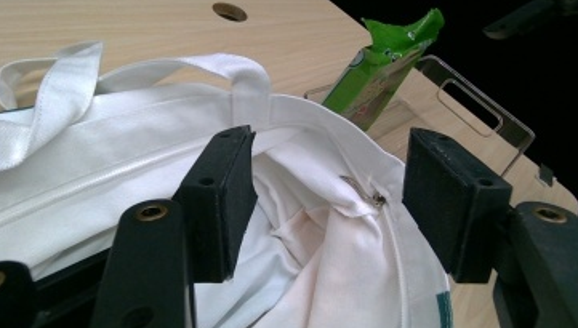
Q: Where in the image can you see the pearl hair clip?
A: This photo doesn't show any pearl hair clip.
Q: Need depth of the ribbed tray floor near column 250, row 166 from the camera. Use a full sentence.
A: This photo doesn't show any ribbed tray floor.
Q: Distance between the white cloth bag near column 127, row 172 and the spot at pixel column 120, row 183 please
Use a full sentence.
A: Between the white cloth bag near column 127, row 172 and the spot at pixel column 120, row 183, the distance is 7 mm.
